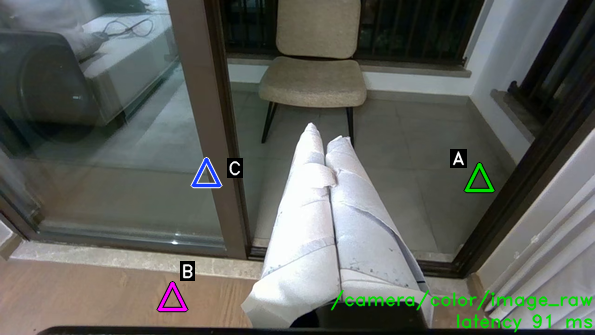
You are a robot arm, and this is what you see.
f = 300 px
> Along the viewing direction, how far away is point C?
The scene depth at point C is 1.09 m.
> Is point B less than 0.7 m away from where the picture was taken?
No
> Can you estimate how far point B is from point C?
A string stretched from point C to point B would measure 0.58 m.
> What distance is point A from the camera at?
By my estimate, point A is 1.86 m from the camera.
